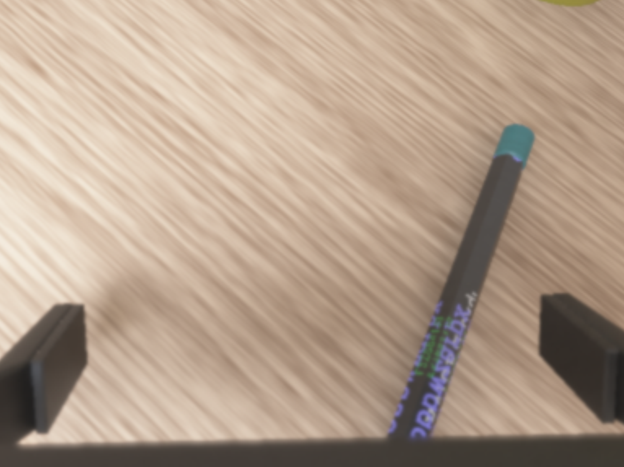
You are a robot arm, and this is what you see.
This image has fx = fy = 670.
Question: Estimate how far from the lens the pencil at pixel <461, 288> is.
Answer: 0.193 m

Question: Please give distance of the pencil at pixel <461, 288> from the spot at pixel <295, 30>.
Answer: 0.103 m

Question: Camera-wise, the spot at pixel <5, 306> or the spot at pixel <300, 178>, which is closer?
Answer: the spot at pixel <5, 306>

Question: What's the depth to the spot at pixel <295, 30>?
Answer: 0.227 m

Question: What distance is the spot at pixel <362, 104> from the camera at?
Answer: 0.222 m

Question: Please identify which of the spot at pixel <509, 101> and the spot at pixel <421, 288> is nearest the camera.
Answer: the spot at pixel <421, 288>

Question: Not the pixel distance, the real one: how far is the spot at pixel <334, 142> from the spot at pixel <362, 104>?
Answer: 0.019 m

